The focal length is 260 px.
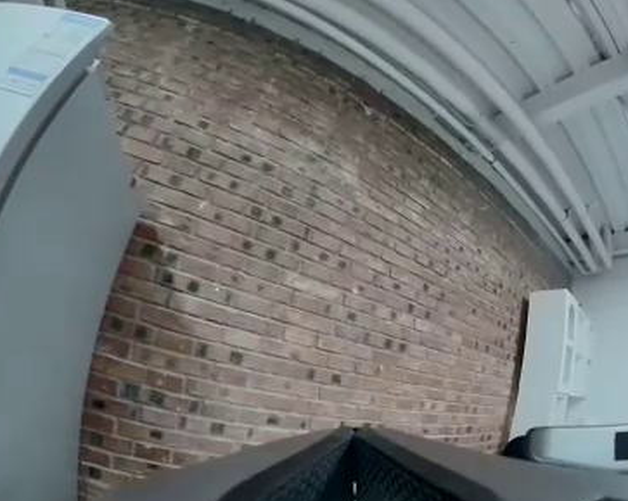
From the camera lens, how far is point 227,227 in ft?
2.742

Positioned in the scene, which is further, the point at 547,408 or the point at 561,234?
the point at 561,234

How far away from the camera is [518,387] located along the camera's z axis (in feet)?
4.166

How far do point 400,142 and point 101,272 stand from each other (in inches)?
50.51

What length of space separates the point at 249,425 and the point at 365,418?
44.1cm

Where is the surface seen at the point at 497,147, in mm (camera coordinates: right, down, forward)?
(1004, -628, 1272)

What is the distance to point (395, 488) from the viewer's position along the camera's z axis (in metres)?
0.068

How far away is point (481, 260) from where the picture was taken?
131.6 cm

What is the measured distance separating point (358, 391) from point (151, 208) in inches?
36.93

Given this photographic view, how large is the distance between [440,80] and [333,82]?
0.495 meters

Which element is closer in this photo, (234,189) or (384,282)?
(234,189)

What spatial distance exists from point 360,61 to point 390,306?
1.202 m

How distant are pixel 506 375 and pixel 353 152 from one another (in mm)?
1550

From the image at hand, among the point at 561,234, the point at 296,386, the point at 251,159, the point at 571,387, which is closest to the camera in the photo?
the point at 296,386

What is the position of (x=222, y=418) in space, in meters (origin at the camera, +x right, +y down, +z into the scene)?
(-0.295, 0.500, 0.679)

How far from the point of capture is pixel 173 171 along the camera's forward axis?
31.93 inches

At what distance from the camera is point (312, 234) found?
94.2 centimetres

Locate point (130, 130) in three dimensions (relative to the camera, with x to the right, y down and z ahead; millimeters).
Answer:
(-606, -418, 785)

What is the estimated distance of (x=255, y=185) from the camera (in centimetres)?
90.2

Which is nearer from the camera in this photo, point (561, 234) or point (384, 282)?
point (384, 282)

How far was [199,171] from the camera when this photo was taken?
2.763 feet

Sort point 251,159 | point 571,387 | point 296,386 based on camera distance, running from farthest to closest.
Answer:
point 571,387 > point 251,159 > point 296,386

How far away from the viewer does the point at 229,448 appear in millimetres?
657
